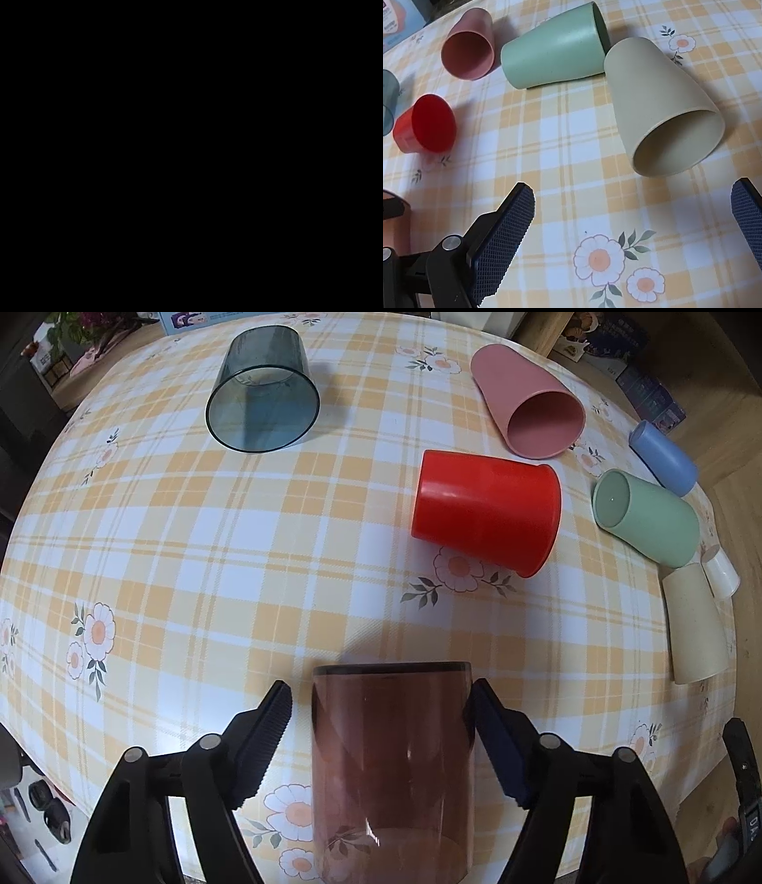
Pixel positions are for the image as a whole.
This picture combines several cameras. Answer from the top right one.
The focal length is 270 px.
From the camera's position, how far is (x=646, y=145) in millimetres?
203

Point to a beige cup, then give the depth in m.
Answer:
[661, 109], 0.155 m

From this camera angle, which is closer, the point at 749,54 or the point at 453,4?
the point at 749,54

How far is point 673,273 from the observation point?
17.2cm

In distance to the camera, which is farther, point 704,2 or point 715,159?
point 704,2

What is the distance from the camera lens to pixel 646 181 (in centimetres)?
20.9

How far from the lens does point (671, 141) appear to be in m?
0.204

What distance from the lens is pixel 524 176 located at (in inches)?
9.78

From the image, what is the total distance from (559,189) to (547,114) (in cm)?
8.2

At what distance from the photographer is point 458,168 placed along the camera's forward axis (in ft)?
0.921

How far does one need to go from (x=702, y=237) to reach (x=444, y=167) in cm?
26.6

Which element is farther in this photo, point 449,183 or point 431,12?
point 431,12

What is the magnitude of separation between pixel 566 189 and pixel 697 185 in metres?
0.106

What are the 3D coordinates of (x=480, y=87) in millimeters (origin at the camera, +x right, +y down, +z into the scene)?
(-122, -80, 331)

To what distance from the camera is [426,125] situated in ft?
0.901

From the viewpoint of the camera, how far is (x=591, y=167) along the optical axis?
0.231 m

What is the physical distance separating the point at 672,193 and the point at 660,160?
1.09 inches

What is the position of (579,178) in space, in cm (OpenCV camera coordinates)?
(0.5, 2.1, 23.0)
